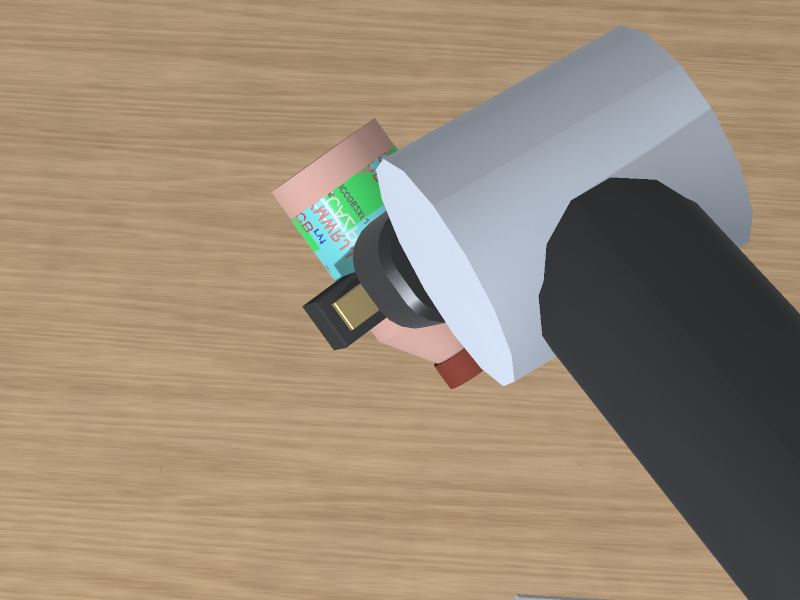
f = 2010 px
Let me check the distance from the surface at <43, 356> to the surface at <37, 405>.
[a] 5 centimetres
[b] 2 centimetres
a
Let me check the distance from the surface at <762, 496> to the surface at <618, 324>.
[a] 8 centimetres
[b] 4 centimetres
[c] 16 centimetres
a
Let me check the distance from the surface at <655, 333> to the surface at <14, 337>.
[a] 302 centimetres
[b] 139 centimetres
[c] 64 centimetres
b
